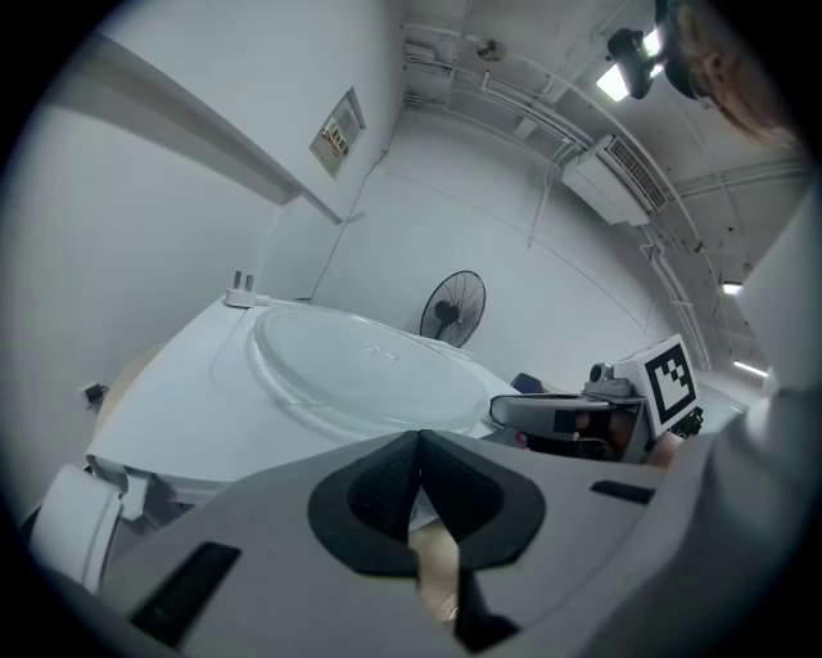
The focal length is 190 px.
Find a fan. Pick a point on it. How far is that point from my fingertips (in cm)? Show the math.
Where the fingertips would meet: at (426, 422), depth ≈ 11.0 cm
Fan: at (455, 309), depth ≈ 160.0 cm
Forward = object depth - fingertip depth = 160.0 - 11.0 = 149.0 cm
Right of the fingertips ≈ 34.3 cm
Down from the fingertips ≈ -25.4 cm
Total distance = sqrt(forward^2 + right^2 + down^2) = sqrt(149.0^2 + 34.3^2 + (-25.4)^2) = 155.0 cm
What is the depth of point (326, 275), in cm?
167.1
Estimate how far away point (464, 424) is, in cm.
15.4
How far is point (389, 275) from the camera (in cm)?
172.1
